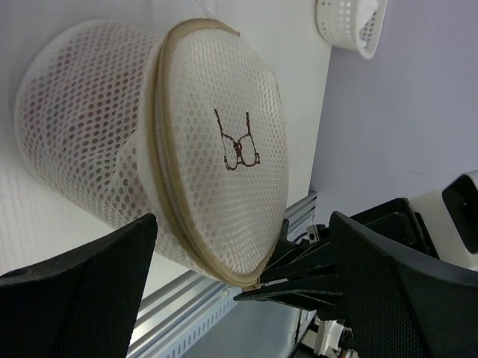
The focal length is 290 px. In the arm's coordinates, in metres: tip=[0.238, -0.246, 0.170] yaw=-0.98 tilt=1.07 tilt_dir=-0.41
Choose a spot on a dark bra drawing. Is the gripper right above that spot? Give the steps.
Dark bra drawing: at (237, 142)
Spot straight below the gripper: (210, 208)
Error right in the image ≈ 0.046 m
Error up in the image ≈ 0.025 m
Image right, in the arm's axes = (cos(yaw), sin(yaw)) = (cos(-0.98), sin(-0.98)) = (0.557, -0.830)
Image up, in the arm's axes = (-sin(yaw), cos(yaw)) = (0.830, 0.557)
Move = error right · image right + error up · image up = 0.046 · (0.557, -0.830) + 0.025 · (0.830, 0.557) = (0.046, -0.024) m
Goal = tip + move = (0.238, -0.246) + (0.046, -0.024) = (0.284, -0.270) m
Distance to move = √(0.046² + (-0.024)²) = 0.052 m
Lined up (within 0.02 m)? 0.052 ≥ 0.02, so no
